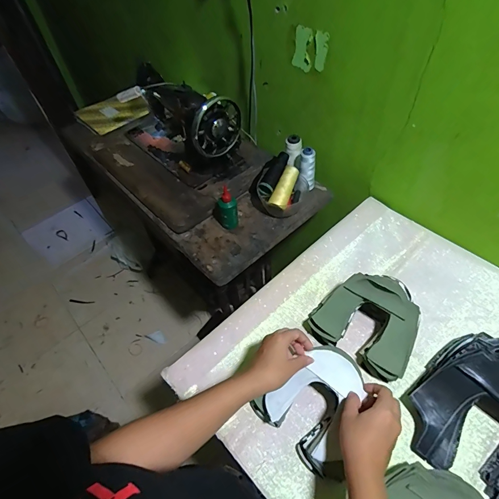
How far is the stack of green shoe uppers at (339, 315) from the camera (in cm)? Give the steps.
Edge pixels: (311, 311), (405, 371)
Real size: about 19.6 cm
Size in pixels = sqrt((405 - 311)^2 + (371 - 311)^2) = 112 px
Focal length: about 330 px
Distance from the camera = focal length * real size / size in pixels = 330 * 19.6 / 112 = 57.8 cm
